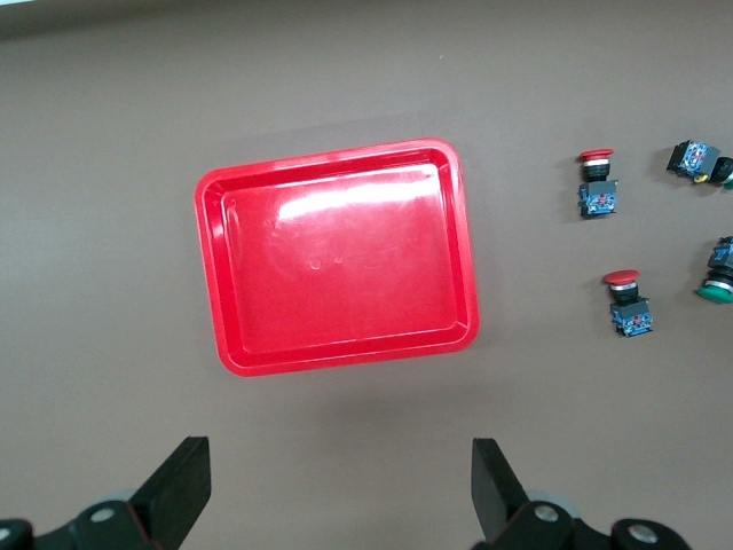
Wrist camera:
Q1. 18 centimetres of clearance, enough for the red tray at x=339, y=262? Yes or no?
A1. no

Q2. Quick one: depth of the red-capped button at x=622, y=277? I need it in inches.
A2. roughly 21.3 inches

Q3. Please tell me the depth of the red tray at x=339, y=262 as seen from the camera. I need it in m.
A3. roughly 0.573 metres

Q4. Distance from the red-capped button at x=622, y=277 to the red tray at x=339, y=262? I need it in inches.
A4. roughly 13.8 inches

